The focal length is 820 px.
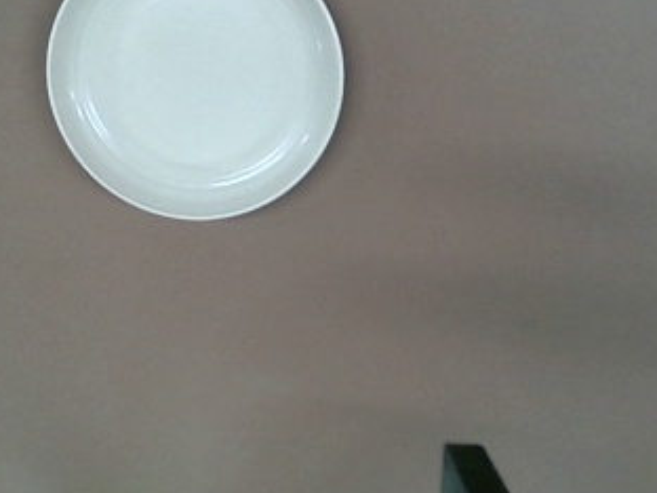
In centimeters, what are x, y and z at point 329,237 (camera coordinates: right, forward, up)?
(0.0, 60.6, 0.8)

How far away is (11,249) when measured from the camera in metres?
0.599

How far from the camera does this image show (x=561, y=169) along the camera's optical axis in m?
0.593

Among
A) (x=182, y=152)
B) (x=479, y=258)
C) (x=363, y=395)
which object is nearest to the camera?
(x=182, y=152)

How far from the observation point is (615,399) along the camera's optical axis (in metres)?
0.667

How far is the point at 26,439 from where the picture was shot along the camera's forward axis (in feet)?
2.171

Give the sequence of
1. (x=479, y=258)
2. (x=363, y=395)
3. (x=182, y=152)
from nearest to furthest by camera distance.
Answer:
(x=182, y=152) < (x=479, y=258) < (x=363, y=395)

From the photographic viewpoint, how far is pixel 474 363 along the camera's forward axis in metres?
0.650

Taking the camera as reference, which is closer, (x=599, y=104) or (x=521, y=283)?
(x=599, y=104)

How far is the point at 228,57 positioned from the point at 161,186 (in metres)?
0.104

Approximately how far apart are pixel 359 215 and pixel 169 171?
141 millimetres

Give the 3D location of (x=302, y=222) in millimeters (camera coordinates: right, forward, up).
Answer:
(-20, 600, 19)

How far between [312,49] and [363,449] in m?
0.326

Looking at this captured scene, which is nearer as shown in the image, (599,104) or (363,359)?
(599,104)

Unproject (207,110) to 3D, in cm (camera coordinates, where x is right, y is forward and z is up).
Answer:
(-8.5, 56.1, 9.5)

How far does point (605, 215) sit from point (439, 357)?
0.533ft

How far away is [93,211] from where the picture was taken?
0.590 metres

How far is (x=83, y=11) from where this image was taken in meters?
0.519

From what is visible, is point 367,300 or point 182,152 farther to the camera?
point 367,300

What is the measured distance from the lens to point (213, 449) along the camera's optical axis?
67.2cm

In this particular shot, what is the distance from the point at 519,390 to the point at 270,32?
338 millimetres

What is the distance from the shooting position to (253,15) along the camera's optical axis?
0.535m

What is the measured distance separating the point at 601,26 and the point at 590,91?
45 millimetres
